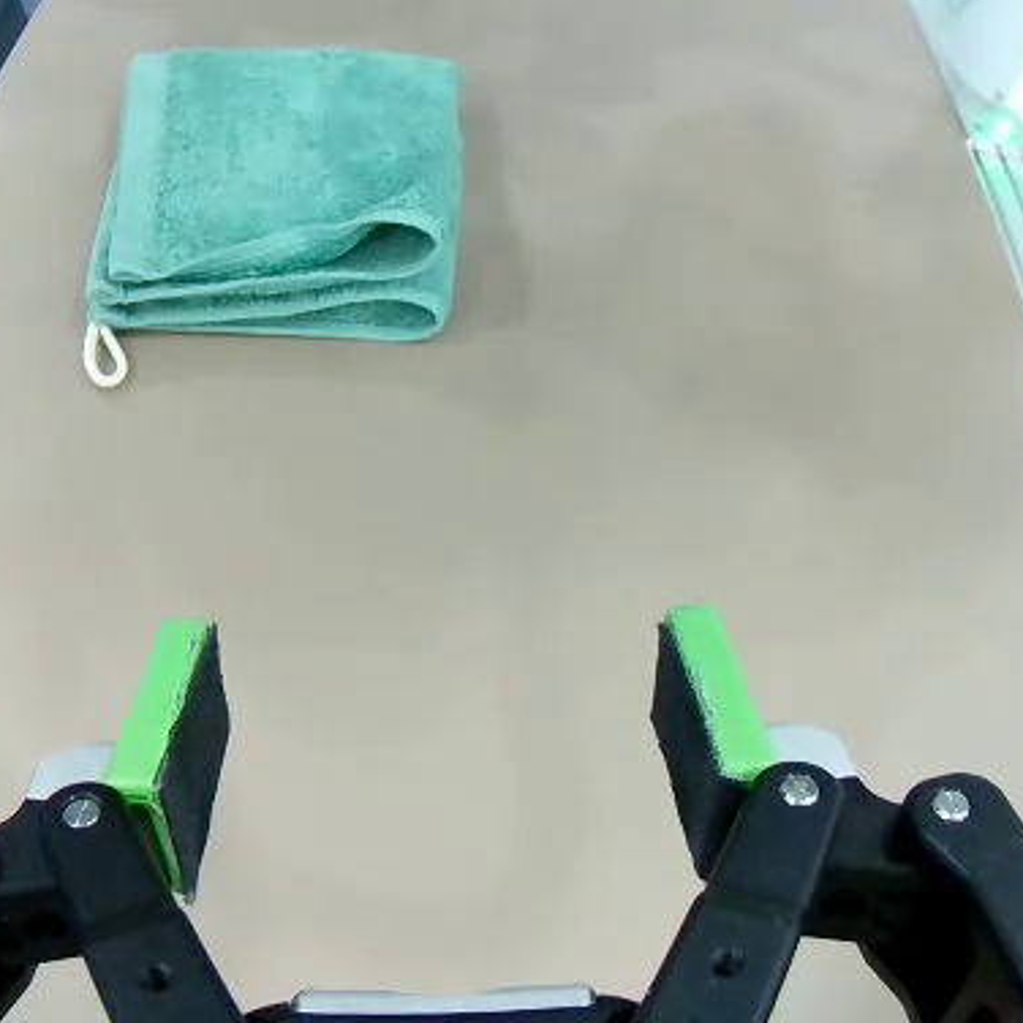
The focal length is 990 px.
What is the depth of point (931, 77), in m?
0.592
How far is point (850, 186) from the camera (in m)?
0.523
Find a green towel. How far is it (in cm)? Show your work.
Position in the image: (284, 197)
Endpoints: (102, 217), (458, 217)
Span in pixels = 458 - 102 = 356 px
Real span ≈ 17.2 cm
Distance from the camera = focal length × real span / span in pixels = 990 × 17.2 / 356 = 47.8 cm
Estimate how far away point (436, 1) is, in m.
0.586
